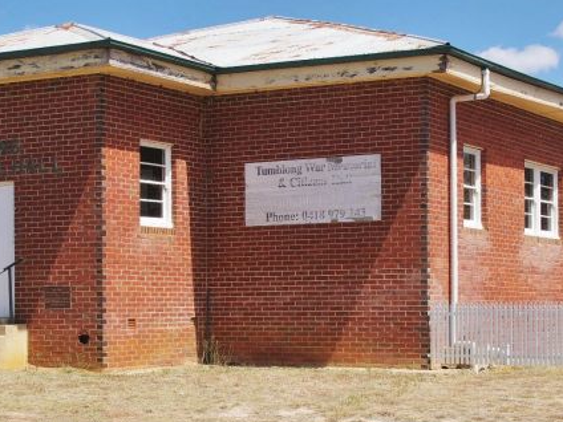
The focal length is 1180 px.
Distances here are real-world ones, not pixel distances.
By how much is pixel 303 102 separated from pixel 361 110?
35.8 inches

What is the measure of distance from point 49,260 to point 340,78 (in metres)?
4.77

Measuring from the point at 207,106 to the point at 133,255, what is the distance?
2803mm

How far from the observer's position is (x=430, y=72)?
16.1 metres

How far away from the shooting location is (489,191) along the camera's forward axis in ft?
61.0

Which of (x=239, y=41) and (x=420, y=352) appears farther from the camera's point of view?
(x=239, y=41)

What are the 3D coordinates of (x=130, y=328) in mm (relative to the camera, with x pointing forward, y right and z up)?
(16318, -2087, -1628)

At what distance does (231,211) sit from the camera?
58.0 ft

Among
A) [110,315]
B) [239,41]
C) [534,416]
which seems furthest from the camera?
[239,41]

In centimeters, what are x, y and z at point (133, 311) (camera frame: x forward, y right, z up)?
(1639, -206, -139)

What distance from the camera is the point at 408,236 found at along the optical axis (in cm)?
1652

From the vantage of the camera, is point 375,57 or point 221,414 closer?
point 221,414

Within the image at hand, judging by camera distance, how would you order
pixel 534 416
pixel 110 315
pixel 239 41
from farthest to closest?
pixel 239 41 → pixel 110 315 → pixel 534 416

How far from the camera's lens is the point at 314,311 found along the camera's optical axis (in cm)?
1708

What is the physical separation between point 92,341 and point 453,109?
605cm

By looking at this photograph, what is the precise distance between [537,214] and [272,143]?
218 inches

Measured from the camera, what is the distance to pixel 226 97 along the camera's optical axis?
1781 cm

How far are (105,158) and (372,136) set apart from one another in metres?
3.74

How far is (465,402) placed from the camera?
1256 centimetres

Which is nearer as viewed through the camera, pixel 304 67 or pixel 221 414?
pixel 221 414

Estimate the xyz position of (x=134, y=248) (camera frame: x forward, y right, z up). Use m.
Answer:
(16.49, -2.04, -0.53)

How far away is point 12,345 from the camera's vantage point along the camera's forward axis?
16.1m

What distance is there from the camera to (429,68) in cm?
1610
